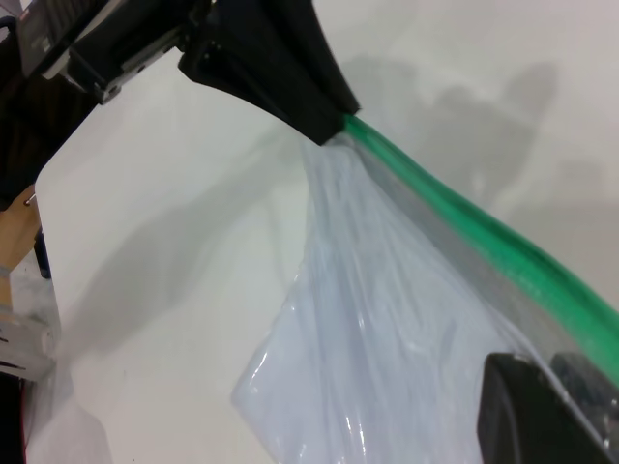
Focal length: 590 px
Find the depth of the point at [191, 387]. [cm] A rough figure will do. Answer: The camera is 44 centimeters from the point at [191, 387].
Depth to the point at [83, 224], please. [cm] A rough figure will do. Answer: That's 63 centimeters.
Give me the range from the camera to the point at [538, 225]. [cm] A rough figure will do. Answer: About 32 centimeters from the camera.
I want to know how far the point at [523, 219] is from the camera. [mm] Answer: The point at [523, 219] sits about 330 millimeters away.
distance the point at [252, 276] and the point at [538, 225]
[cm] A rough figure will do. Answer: Straight line: 21 centimeters.
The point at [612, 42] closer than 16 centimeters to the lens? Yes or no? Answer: no
